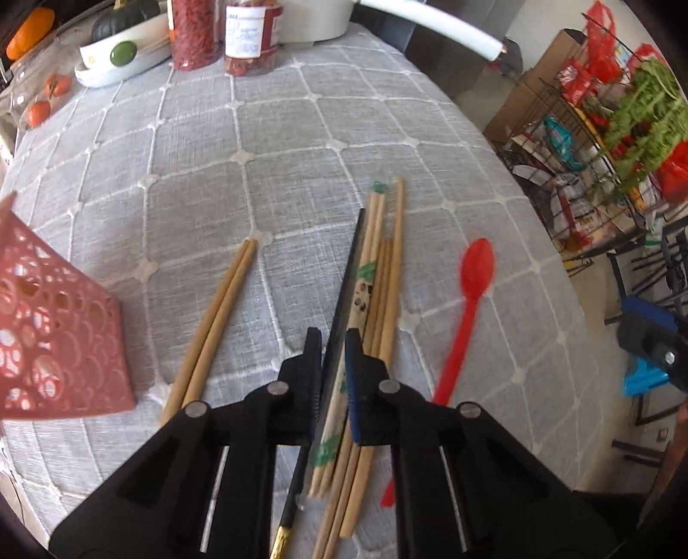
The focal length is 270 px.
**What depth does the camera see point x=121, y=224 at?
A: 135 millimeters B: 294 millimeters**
A

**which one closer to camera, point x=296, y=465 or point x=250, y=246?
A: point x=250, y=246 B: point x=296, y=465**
B

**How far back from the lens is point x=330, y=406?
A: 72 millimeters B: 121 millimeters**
B

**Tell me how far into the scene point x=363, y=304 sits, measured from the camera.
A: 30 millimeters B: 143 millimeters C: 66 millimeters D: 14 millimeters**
B

